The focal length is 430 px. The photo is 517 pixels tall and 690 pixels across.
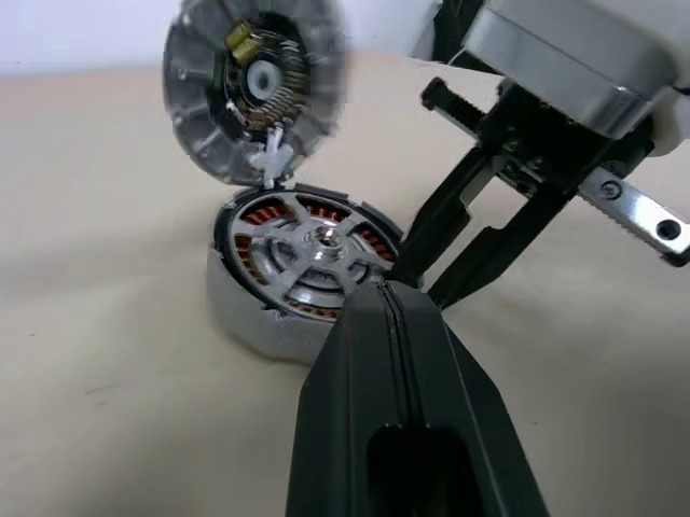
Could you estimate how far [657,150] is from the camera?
148 millimetres

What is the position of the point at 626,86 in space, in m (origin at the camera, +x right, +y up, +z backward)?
(0.064, 0.041, -0.097)

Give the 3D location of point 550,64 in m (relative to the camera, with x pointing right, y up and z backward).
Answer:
(0.050, 0.049, -0.103)

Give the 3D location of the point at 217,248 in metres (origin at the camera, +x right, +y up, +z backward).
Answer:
(-0.052, 0.006, -0.169)

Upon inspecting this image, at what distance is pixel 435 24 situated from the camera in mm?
920

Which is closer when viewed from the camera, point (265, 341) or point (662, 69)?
point (662, 69)

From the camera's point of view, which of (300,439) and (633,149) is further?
(633,149)

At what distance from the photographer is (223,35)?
0.477 ft

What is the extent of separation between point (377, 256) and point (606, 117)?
0.106 m

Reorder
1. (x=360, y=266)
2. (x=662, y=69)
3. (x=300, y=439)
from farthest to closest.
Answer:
(x=360, y=266), (x=662, y=69), (x=300, y=439)

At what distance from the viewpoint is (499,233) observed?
155 millimetres

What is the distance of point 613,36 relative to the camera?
0.094m

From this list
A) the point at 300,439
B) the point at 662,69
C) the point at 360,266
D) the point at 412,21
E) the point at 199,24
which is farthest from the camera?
the point at 412,21

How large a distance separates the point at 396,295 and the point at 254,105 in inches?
4.81

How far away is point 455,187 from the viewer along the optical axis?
164mm

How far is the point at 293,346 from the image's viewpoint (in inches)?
6.37

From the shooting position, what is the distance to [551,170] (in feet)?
0.473

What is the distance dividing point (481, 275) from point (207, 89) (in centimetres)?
12.4

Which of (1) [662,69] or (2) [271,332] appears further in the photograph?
(2) [271,332]

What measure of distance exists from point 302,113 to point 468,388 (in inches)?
5.74

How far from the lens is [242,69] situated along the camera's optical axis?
15.8 centimetres

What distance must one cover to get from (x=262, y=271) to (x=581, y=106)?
120 mm

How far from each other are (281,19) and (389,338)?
12.4 cm
